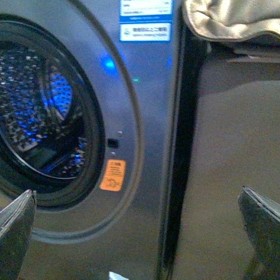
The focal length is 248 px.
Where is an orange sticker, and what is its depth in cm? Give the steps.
Pixel: (113, 174)
Edge pixels: (104, 173), (124, 177)
Span in pixels = √((124 − 104)² + (177 − 173)²) = 20 px
Physical span ≈ 3.4 cm
Distance from the camera = focal length × physical span ÷ span in pixels = 248 × 3.4 ÷ 20 = 42.2 cm
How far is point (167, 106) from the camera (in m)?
0.327
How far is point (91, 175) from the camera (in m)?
0.432
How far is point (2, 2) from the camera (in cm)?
36.9
